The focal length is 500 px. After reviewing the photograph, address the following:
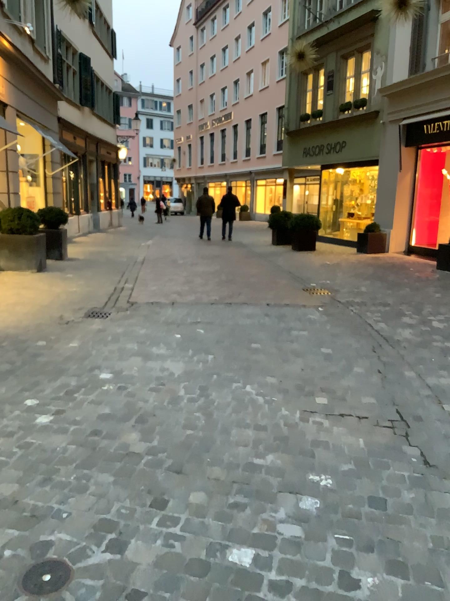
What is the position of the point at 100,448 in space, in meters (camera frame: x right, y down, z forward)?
(-0.64, 0.80, 2.58)

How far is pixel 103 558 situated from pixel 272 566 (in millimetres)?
607

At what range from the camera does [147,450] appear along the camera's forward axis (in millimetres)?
2572

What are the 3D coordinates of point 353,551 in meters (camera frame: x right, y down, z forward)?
(0.49, 0.98, 1.90)

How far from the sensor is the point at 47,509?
81.5 inches

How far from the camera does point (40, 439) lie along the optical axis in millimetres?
2697

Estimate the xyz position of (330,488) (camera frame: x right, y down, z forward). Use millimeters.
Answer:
(488, 891, 2299)

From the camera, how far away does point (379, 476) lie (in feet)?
7.95

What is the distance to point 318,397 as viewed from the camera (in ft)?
11.1

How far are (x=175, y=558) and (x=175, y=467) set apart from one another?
62cm

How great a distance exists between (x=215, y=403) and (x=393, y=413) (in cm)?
113

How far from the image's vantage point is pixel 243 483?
2311 millimetres

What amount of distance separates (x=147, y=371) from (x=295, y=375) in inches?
43.4

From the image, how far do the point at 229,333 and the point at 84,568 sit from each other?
3.11 meters

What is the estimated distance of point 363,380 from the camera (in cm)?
372

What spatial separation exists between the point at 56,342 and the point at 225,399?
6.24 ft

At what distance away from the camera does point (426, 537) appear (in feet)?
6.58

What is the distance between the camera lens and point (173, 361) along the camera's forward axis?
3.94m
